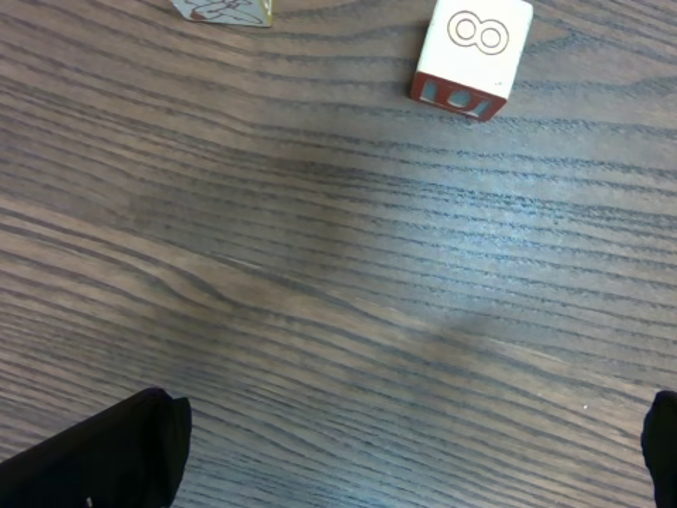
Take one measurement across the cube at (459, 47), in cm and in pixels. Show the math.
Real size: about 2.9 cm
Endpoints: (427, 38), (517, 65)
Size in the image = sqrt((517 - 427)^2 + (65 - 38)^2) = 94 px
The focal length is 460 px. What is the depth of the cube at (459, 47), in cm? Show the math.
Distance = focal length * real size / size in the image = 460 * 2.9 / 94 = 14.2 cm
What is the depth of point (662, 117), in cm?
17.6
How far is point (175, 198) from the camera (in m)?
0.17
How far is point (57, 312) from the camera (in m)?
0.17
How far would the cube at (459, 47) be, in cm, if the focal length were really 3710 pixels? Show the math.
Distance = focal length * real size / size in the image = 3710 * 2.9 / 94 = 114.5 cm
